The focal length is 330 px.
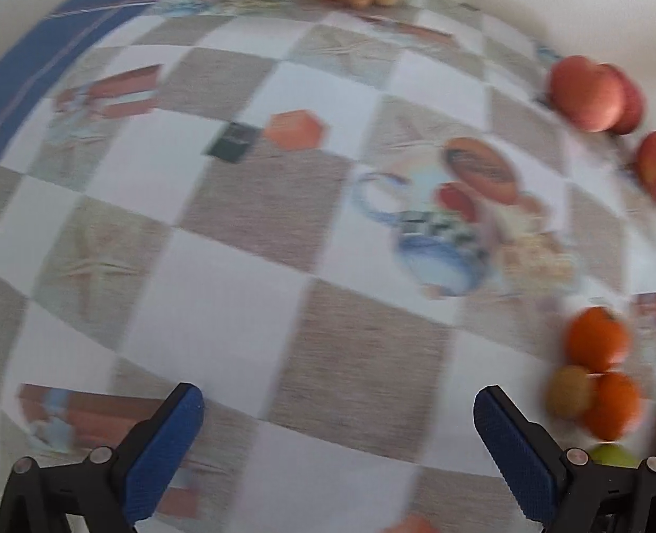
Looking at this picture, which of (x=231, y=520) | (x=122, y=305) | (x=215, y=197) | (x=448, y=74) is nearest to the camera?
(x=231, y=520)

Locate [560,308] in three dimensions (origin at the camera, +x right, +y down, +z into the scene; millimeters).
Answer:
(129, 21, 147)

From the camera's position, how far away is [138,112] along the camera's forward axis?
15.5 cm

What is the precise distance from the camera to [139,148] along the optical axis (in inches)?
5.82

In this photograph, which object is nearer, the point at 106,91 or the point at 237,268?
the point at 237,268

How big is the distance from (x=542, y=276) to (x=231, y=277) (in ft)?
0.52

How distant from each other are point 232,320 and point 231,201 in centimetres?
5.5

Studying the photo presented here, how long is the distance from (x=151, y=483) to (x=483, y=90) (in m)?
0.28

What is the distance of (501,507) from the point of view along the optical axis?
0.11 m

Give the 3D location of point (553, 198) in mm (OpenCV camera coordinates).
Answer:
(143, -46, 168)

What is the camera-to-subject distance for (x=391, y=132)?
16.7cm

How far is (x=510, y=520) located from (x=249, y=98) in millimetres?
265

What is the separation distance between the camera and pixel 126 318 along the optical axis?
120 millimetres

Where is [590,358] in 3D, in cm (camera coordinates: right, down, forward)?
(12.9, 4.3, 11.7)

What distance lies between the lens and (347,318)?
5.22 inches

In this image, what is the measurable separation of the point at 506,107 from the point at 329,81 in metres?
0.13

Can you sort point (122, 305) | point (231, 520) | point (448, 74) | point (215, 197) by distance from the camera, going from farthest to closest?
point (448, 74) → point (215, 197) → point (122, 305) → point (231, 520)

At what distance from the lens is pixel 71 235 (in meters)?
0.13

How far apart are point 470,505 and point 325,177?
17.0cm

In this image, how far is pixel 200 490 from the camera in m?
0.10

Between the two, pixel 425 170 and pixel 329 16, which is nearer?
pixel 425 170

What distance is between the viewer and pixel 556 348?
0.14 m
